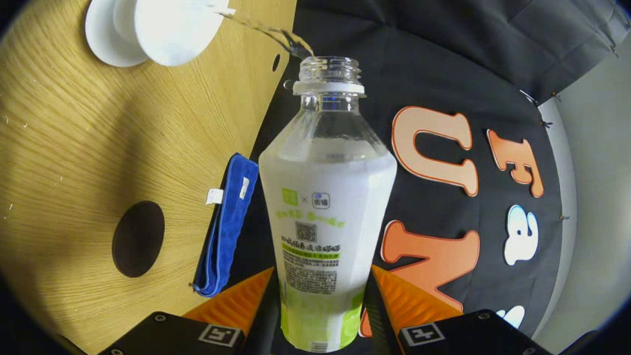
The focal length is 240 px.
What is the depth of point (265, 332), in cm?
7.2
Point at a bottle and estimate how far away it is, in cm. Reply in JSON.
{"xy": [326, 162], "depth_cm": 7.8}
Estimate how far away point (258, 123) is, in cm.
56.7
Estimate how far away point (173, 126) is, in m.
0.21
